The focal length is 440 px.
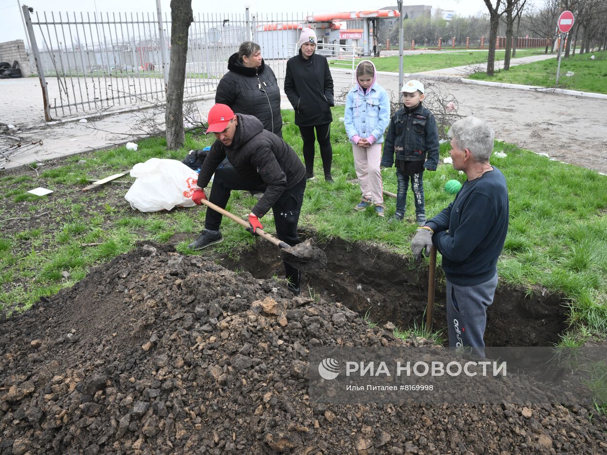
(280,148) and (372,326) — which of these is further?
(280,148)

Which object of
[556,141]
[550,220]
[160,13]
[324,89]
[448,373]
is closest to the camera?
[448,373]

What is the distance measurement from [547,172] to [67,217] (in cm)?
687

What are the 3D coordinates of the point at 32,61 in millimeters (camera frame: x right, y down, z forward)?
(-12483, -7664, 20232)

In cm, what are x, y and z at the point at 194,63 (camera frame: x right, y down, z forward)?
(-374, -567, 1506)

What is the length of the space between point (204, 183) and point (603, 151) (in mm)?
7474

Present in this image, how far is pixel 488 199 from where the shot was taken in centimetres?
265

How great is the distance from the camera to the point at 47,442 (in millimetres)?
2427

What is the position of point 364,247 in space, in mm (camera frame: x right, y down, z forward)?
(691, 233, 4948)

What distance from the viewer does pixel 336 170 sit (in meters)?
7.16

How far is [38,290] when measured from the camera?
4.19 m

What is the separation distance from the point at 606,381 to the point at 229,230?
3.91 meters

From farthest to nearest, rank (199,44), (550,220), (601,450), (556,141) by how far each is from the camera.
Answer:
(199,44), (556,141), (550,220), (601,450)

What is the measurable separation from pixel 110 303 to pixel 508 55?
2272cm

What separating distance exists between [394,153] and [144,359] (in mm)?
3986

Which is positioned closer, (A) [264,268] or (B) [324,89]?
(A) [264,268]

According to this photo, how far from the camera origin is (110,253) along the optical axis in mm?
4838

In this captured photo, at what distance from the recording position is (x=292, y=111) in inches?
444

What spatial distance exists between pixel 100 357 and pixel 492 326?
334 centimetres

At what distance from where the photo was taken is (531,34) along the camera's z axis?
195 feet

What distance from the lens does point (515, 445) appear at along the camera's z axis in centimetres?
223

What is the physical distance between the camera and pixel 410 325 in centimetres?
447
